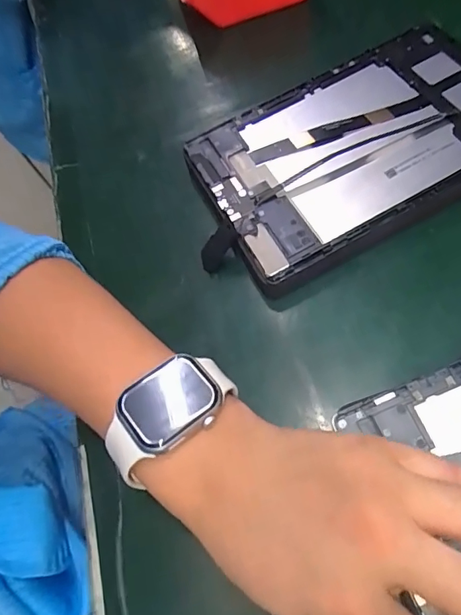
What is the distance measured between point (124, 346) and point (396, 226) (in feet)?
0.645

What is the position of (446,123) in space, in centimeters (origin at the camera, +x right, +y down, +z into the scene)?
(16.1, -13.7, 33.2)

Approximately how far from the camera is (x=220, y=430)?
0.237m

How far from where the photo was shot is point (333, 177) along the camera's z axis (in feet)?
1.142

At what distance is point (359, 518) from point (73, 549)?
0.769ft

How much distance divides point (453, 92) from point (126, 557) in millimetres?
388

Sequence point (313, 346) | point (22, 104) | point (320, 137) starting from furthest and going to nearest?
point (22, 104)
point (320, 137)
point (313, 346)

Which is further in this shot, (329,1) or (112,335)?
(329,1)

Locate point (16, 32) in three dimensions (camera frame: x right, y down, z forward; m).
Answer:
(-0.283, -0.366, 0.618)

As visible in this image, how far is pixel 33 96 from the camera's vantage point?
76.1cm

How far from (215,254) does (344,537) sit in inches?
8.27

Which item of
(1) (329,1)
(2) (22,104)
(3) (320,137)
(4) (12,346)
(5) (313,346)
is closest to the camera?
(4) (12,346)

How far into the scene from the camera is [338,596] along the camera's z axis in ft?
0.588

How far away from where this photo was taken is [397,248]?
0.321 metres

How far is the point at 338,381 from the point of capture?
310mm

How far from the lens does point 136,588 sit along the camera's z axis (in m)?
0.275

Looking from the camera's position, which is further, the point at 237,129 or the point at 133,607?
the point at 237,129

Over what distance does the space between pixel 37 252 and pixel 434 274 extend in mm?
263

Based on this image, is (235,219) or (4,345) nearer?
(4,345)

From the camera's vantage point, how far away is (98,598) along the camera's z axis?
276 mm

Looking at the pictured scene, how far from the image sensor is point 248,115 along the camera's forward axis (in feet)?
1.222

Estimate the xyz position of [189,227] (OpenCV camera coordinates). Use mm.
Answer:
(-32, -65, 376)

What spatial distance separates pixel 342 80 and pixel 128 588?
1.257 feet
